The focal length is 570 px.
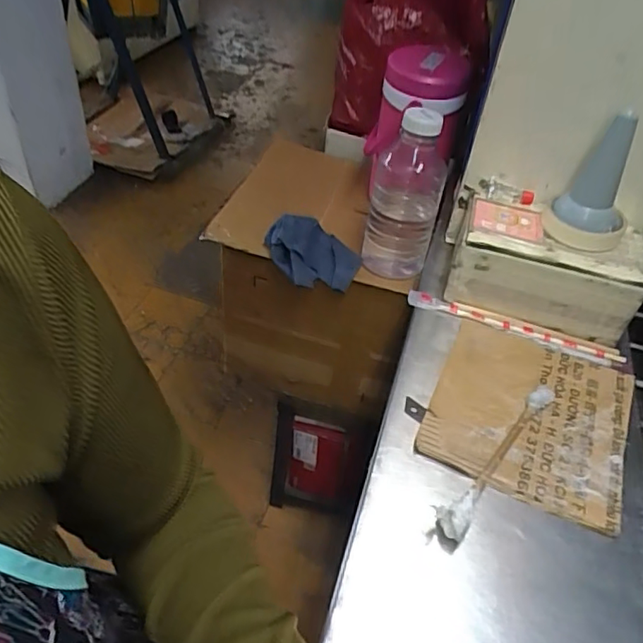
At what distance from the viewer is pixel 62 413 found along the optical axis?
206 millimetres

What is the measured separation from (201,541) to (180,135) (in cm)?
244.7

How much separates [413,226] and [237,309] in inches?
12.46

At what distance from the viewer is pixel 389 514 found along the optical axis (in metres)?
0.455

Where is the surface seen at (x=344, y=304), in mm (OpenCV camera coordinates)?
(35, -25, 843)

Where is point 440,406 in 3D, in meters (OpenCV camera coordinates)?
(0.112, 0.079, 0.529)

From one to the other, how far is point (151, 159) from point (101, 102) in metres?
0.403

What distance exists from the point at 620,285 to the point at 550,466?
214 mm

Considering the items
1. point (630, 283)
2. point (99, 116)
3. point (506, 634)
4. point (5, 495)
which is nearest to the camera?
point (5, 495)

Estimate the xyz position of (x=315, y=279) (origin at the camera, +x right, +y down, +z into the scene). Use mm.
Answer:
(-8, -58, 779)

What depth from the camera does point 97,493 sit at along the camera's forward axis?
1.016ft

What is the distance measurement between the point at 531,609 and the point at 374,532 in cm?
12.4

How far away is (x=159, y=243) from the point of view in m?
2.032

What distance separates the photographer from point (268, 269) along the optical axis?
0.839 metres

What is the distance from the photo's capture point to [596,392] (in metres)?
0.567

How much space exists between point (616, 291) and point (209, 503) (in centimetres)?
46.4

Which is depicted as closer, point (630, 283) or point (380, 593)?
point (380, 593)

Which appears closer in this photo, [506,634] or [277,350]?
[506,634]

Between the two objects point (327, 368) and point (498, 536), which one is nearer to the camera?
point (498, 536)

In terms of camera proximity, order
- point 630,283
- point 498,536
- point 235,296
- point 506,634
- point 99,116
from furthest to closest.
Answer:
point 99,116
point 235,296
point 630,283
point 498,536
point 506,634

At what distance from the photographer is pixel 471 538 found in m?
0.441

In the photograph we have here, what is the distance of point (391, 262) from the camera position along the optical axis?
0.822 m

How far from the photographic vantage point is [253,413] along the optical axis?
150.0 centimetres
